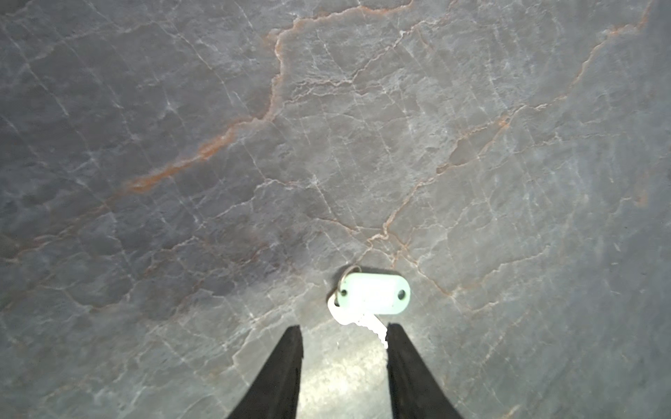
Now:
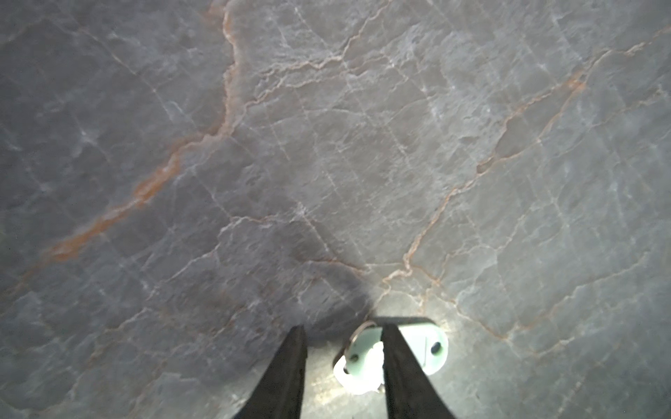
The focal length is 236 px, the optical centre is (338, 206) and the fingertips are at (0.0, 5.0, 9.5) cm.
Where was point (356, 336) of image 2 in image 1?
[345, 276]
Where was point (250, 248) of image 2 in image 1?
[276, 203]
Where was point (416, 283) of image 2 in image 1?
[390, 245]
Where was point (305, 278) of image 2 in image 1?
[313, 230]
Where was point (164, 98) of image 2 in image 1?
[229, 89]
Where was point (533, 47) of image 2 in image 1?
[476, 95]
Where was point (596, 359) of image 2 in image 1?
[513, 320]
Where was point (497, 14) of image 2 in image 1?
[454, 70]
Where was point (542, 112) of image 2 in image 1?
[481, 138]
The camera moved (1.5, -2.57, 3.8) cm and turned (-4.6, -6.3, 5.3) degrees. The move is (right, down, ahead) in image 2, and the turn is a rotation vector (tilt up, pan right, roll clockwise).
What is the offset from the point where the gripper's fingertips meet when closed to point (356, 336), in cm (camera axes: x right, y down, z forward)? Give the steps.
In image 1: (345, 276)
Lens distortion: small
With the camera's turn undone = (345, 276) rotated by (4.6, 6.3, -5.3) degrees = (376, 254)
Disparity in y = 254 - 336 = -82 px
Pixels from centre = 254 - 206 = 48 px
Depth = (focal length * move down - pixels from centre * move ahead) / disparity = (236 * (-2.57) - 48 * 3.8) / (-82) = (-606.52 - 182.4) / (-82) = -788.92 / (-82) = 9.6 cm
Right of the camera ≈ 0.7 cm
Down from the camera ≈ 5.0 cm
From the fingertips = (right, down, depth) - fingertips = (0.7, 5.0, 9.6) - (0.0, 5.0, 9.5) = (0.7, 0.0, 0.1) cm
Is that point where the fingertips would close? yes
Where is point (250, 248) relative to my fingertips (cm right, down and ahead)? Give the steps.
In image 1: (276, 203)
Lens distortion: small
With the camera's turn undone = (276, 203) rotated by (4.6, 6.3, -5.3) degrees = (302, 189)
Disparity in y = 189 - 248 = -59 px
Pixels from centre = 189 - 206 = -17 px
Depth = (focal length * move down - pixels from centre * move ahead) / disparity = (236 * (-2.57) - (-17) * 3.8) / (-59) = (-606.52 - (-64.6)) / (-59) = -541.92 / (-59) = 9.2 cm
Right of the camera = (x - centre x) * depth / focal length = (250 - 338) * 9.2 / 236 = -3.4 cm
Down from the camera = (y - centre y) * depth / focal length = (248 - 206) * 9.2 / 236 = 1.6 cm
From the fingertips = (right, down, depth) - fingertips = (-3.4, 1.6, 9.2) - (0.0, 5.0, 9.5) = (-3.4, -3.4, -0.3) cm
Is that point where the fingertips would close? no
